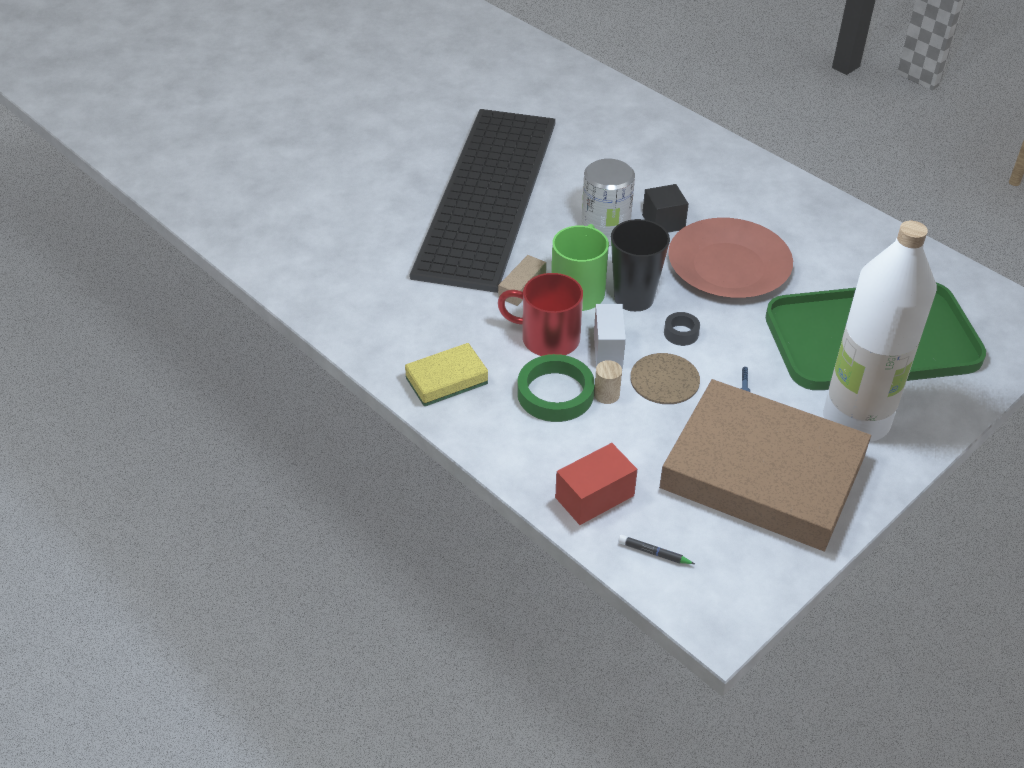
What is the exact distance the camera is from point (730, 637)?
1388mm

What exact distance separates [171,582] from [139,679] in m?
0.201

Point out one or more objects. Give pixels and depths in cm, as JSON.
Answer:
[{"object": "block", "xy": [609, 333], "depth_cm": 165.0}]

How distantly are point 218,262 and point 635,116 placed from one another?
0.745 metres

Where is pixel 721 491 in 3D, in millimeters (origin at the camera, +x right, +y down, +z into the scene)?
(250, 128, 1486)

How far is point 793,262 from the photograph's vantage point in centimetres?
183.9

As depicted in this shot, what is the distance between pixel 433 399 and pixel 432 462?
0.864m

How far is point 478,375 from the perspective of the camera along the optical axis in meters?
1.639

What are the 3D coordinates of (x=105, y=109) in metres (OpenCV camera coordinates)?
(-0.686, -0.463, 2.106)

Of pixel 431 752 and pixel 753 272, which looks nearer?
pixel 753 272

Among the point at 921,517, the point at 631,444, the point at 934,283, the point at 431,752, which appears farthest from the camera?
the point at 921,517

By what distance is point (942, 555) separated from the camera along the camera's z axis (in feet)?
7.637

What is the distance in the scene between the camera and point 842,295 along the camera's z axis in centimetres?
177.4

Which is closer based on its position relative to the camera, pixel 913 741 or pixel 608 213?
pixel 608 213

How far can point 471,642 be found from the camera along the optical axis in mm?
2190

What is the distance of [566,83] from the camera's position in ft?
7.121

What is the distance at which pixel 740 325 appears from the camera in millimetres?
1743

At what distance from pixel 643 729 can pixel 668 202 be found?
34.36 inches
